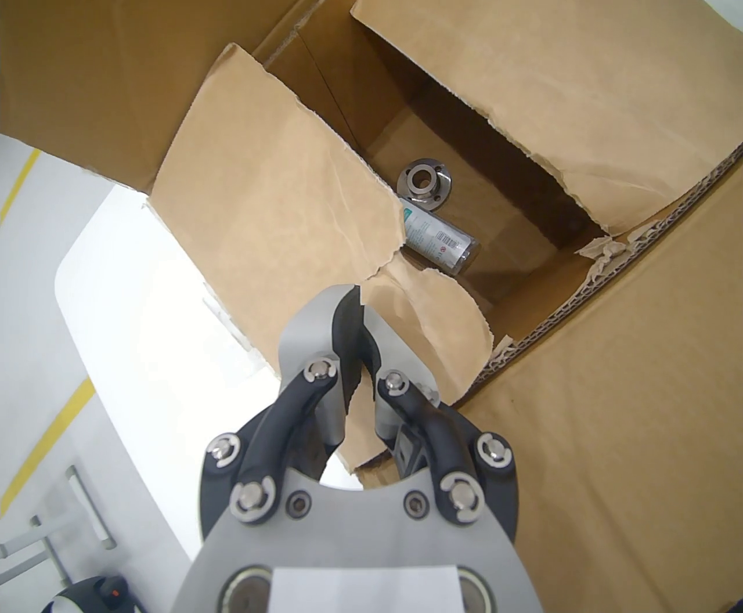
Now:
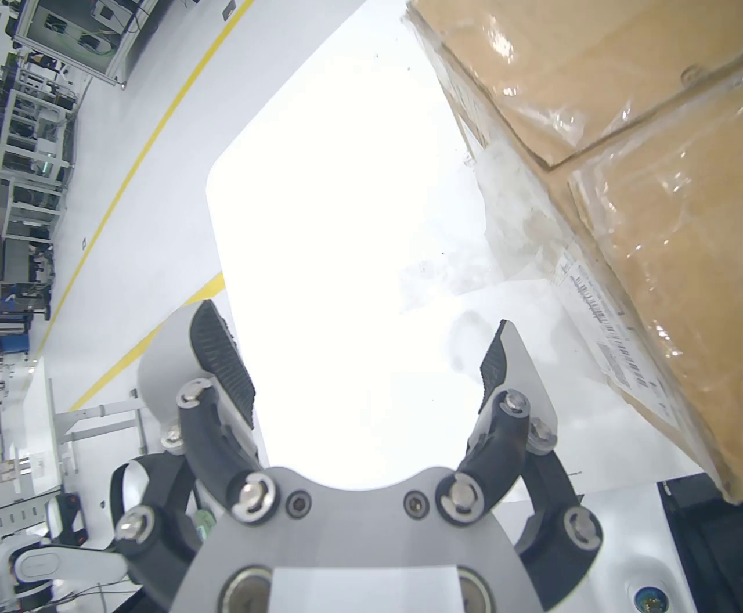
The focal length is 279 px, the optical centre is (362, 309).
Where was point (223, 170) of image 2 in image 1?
[71, 273]
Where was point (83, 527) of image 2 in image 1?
out of view
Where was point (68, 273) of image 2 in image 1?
out of view
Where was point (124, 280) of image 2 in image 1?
out of view
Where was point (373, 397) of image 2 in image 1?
hidden
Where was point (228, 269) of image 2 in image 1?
[94, 369]
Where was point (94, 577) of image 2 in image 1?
out of view
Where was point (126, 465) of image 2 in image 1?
[52, 604]
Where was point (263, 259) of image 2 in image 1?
[127, 353]
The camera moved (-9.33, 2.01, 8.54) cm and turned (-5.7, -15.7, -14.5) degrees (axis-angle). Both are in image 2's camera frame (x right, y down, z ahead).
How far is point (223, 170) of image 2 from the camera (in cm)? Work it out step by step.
In image 1: (71, 273)
Lens distortion: too large to triangulate
Estimated depth ≈ 47.3 cm
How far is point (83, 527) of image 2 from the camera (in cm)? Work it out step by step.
In image 1: out of view, so can't triangulate
Estimated depth ≈ 289.5 cm
